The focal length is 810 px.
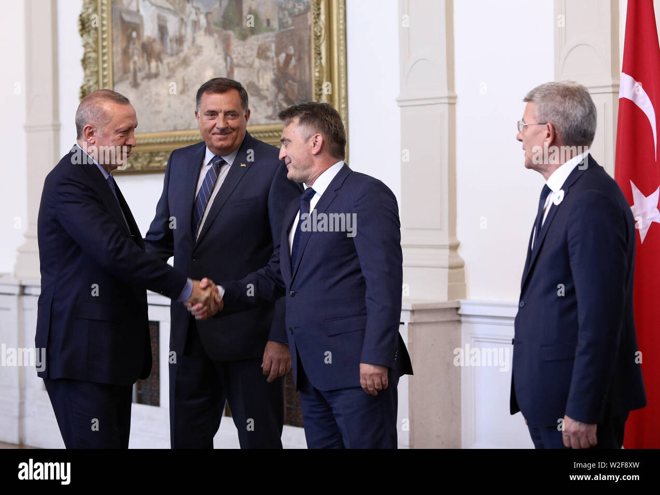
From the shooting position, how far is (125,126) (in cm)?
341

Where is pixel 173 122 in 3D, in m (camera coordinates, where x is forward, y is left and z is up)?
(6.47, 1.25, 1.00)

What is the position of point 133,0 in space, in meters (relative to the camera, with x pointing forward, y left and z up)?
(6.69, 1.62, 2.03)

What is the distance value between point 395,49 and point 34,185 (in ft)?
12.0

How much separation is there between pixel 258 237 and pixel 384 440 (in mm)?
1166

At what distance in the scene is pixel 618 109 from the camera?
4190mm

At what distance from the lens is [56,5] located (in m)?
7.21

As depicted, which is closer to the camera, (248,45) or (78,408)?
(78,408)

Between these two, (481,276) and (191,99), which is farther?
(191,99)

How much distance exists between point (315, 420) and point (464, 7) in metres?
2.92

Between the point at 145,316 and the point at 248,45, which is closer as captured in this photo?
the point at 145,316

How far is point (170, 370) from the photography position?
12.5 ft

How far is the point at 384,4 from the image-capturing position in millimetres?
5348

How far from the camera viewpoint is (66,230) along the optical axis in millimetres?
3328

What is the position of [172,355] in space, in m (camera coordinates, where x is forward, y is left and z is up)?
(3.78, 0.73, -0.50)

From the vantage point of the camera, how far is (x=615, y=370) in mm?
2648

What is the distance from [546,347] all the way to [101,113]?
202 cm

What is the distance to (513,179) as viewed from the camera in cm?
482

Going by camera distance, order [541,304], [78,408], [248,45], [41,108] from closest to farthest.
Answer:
[541,304]
[78,408]
[248,45]
[41,108]

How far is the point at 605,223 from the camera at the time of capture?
2525 millimetres

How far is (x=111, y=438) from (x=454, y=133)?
2.84 metres

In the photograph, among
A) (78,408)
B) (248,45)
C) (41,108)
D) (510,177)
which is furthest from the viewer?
(41,108)

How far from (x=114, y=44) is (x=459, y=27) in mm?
3205
